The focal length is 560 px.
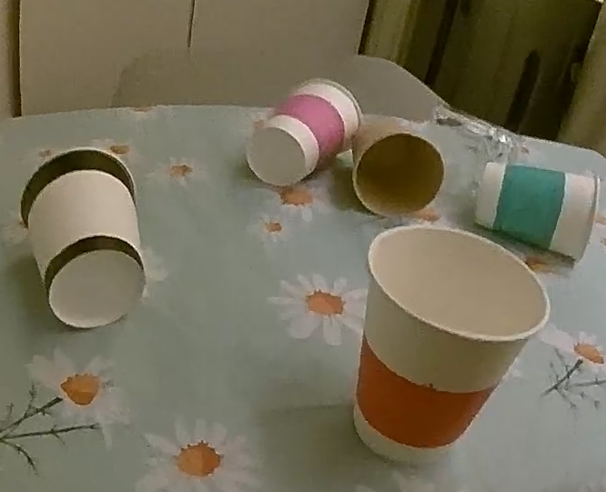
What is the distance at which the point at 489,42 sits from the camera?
46.56 inches

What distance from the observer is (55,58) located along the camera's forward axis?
1.472 metres

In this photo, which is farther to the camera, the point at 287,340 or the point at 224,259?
the point at 224,259

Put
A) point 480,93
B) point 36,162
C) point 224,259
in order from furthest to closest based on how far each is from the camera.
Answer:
point 480,93, point 36,162, point 224,259

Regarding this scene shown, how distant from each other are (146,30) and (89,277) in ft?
4.662

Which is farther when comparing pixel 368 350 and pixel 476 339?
pixel 368 350

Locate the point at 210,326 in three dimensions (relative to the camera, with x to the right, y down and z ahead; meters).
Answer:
(-0.052, 0.043, 0.310)

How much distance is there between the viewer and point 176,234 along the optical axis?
1.268ft

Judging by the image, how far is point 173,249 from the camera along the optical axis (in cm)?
37.0

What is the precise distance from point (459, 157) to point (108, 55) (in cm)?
131.2

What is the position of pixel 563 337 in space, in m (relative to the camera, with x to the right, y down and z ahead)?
(0.171, 0.056, 0.339)

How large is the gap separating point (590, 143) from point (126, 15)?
1.253 meters

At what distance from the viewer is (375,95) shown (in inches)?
34.27

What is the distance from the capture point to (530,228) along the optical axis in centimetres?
41.4

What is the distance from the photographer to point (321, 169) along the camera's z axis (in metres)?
0.500

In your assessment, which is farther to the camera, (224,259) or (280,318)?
(224,259)

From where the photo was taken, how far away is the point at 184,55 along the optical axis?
961 mm

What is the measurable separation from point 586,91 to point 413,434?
47.88 inches

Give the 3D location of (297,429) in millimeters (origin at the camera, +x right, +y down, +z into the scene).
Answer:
(-3, 85, 254)

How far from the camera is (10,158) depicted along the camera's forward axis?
47.7 centimetres

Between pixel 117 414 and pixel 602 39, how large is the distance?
1.287 m

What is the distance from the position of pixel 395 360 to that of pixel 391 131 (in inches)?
10.04

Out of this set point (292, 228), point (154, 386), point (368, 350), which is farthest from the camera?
point (292, 228)
